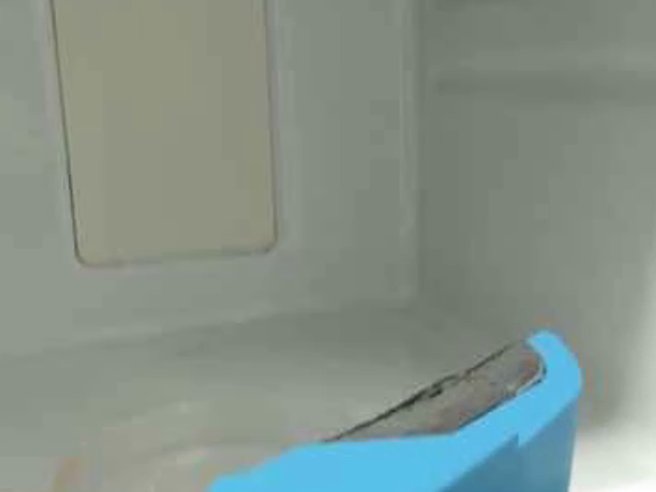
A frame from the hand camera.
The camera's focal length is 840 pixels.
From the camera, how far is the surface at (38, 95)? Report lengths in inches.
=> 16.3
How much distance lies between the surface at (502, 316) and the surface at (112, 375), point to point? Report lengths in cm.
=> 18.5
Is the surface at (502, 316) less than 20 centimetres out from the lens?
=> no
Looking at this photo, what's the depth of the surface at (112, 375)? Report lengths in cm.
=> 40.1
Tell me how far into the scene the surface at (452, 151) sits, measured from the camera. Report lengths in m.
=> 0.433
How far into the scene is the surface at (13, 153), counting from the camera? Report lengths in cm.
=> 41.6
